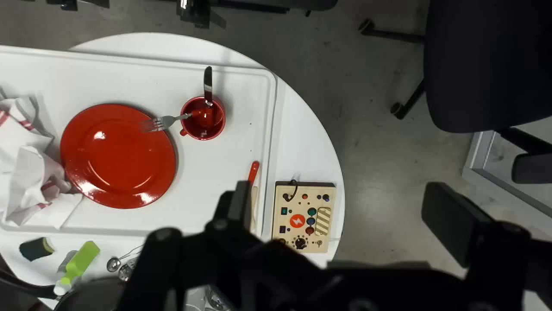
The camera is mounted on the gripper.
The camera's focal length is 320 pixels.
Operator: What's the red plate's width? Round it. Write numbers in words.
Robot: twenty-five centimetres
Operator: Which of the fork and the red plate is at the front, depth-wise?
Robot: the fork
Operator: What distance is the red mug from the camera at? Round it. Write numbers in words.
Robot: sixty-eight centimetres
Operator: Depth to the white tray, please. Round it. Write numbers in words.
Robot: sixty-eight centimetres
